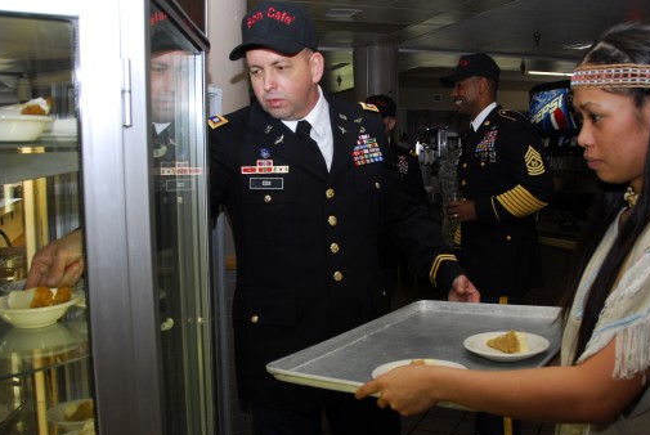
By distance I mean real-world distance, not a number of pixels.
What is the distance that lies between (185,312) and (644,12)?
781 centimetres

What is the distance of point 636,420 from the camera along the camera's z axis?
42.2 inches

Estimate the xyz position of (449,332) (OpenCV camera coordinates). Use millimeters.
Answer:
(313, 288, 1651)

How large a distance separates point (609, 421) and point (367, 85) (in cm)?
849

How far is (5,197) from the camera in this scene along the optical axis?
120cm

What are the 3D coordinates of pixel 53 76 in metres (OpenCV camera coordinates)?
(-0.44, -0.23, 1.08)

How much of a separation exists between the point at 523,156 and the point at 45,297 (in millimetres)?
2210

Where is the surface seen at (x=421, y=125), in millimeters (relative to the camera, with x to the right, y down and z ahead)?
(2190, -2088, 14952)

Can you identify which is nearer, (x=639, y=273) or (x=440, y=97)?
(x=639, y=273)

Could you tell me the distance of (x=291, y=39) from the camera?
169 cm

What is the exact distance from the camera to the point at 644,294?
968mm

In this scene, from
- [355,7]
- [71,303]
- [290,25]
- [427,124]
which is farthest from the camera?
[427,124]

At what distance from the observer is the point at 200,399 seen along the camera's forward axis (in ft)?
4.74

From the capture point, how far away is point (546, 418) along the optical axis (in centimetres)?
105

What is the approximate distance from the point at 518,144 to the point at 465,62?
0.51 m

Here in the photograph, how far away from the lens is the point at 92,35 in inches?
37.2

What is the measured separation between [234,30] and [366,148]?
1.13m

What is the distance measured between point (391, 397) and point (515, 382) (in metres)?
0.21

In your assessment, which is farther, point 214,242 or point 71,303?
point 214,242

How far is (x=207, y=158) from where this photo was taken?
141cm

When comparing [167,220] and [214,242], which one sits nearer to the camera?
[167,220]

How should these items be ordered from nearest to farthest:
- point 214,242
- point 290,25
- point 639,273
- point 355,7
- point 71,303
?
point 639,273 < point 71,303 < point 290,25 < point 214,242 < point 355,7

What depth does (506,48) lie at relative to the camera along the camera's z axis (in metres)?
9.96
